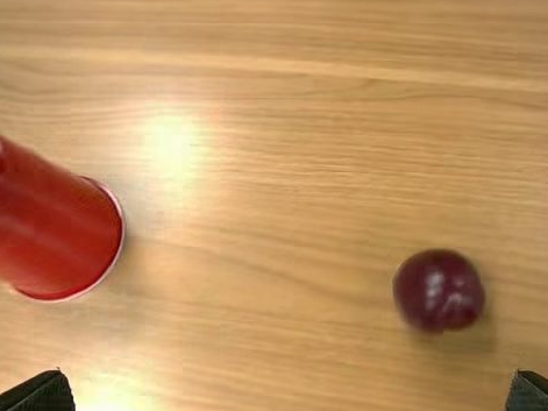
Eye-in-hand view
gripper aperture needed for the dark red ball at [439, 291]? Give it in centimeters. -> Somewhere near 5.2 cm.
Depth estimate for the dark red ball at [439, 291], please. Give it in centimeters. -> Its depth is about 25.9 cm.
